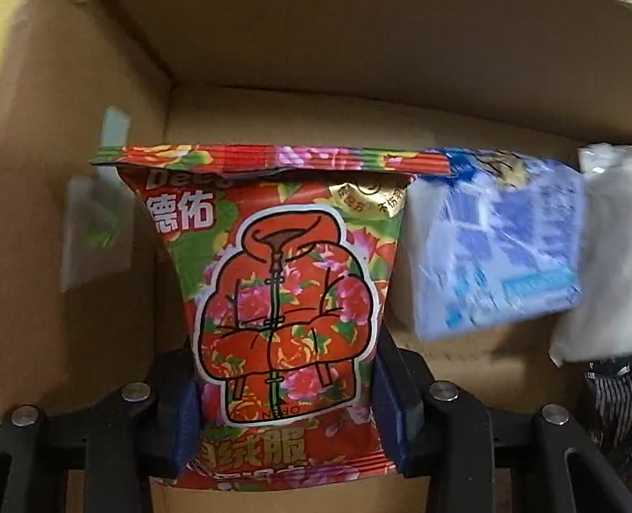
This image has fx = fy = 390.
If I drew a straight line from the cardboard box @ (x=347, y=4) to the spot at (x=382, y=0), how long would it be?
0.9 centimetres
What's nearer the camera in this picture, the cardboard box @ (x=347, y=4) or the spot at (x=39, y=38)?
the spot at (x=39, y=38)
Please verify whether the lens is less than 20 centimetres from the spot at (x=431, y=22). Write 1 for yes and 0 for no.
1
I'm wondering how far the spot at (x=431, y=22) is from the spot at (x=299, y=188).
5.9 centimetres
